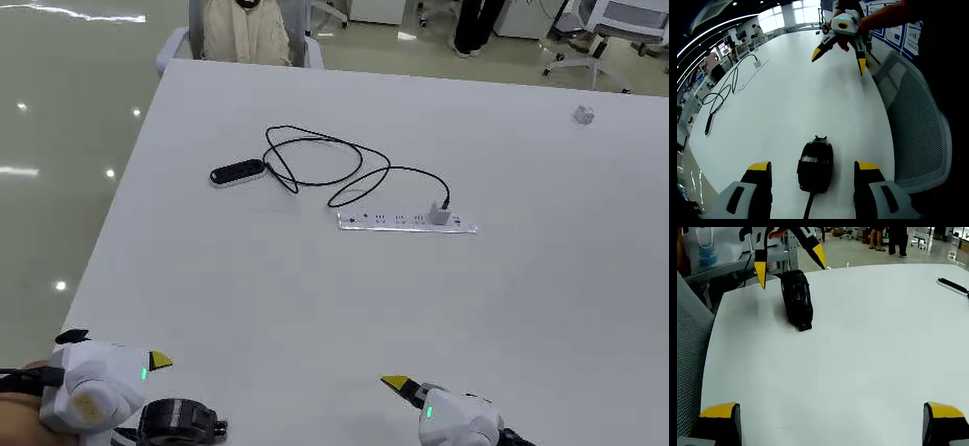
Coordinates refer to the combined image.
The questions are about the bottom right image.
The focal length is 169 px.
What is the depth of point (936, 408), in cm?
8.9
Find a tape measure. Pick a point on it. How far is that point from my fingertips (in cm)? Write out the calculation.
Where the fingertips would meet: at (837, 404), depth ≈ 12.5 cm
Tape measure: at (797, 298), depth ≈ 28.3 cm
Forward = object depth - fingertip depth = 28.3 - 12.5 = 15.8 cm
Right of the fingertips ≈ -6.5 cm
Down from the fingertips ≈ -11.0 cm
Distance = √(forward² + right² + down²) = √(15.8² + (-6.5)² + (-11.0)²) = 20.3 cm
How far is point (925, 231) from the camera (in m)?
4.160
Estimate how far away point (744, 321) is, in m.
0.316
